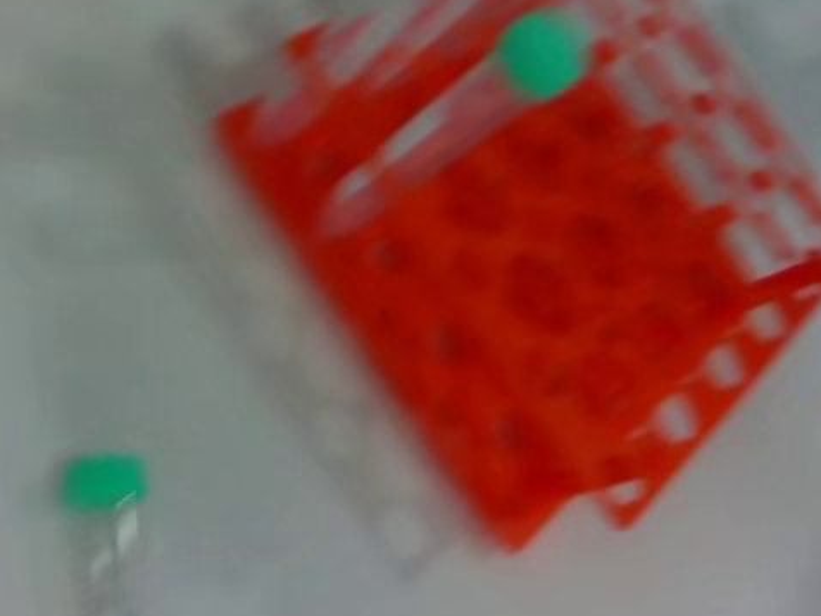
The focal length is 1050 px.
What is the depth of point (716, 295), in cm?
36.8
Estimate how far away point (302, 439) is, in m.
0.319
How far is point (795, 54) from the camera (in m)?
0.563
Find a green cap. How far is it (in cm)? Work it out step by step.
Position in the image: (540, 50)
Edges: (522, 20), (568, 89)
Apparent span = √((568 − 522)² + (89 − 20)²) = 83 px
Physical span ≈ 2.0 cm
Depth = focal length × physical span / apparent span = 1050 × 2.0 / 83 = 25.3 cm
